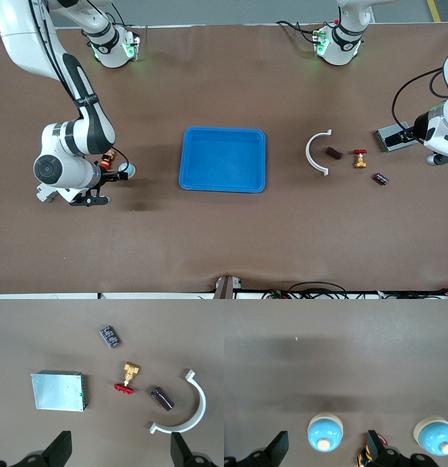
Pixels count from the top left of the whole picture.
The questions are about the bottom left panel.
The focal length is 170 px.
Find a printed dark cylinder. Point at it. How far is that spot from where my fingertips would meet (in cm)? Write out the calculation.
Where the fingertips would meet: at (121, 440), depth ≈ 16.4 cm
Printed dark cylinder: at (109, 336), depth ≈ 38.9 cm
Ahead = object depth - fingertip depth = 38.9 - 16.4 = 22.5 cm
Right of the fingertips ≈ -4.1 cm
Down from the fingertips ≈ -15.5 cm
Straight-line distance = √(ahead² + right² + down²) = √(22.5² + (-4.1)² + (-15.5)²) = 27.6 cm
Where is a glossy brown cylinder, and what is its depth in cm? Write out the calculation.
Location: (161, 398)
Edge pixels: (154, 389), (171, 409)
Span in pixels = √((171 - 154)² + (409 - 389)²) = 26 px
Real span ≈ 6.6 cm
Distance from the camera = focal length · real span / span in pixels = 170 · 6.6 / 26 = 43.2 cm
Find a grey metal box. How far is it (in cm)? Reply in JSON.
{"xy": [58, 390], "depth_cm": 42.6}
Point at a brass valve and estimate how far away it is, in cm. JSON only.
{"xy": [129, 375], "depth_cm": 41.4}
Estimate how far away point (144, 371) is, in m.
0.435
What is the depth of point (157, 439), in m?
0.489
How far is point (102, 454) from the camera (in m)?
0.518
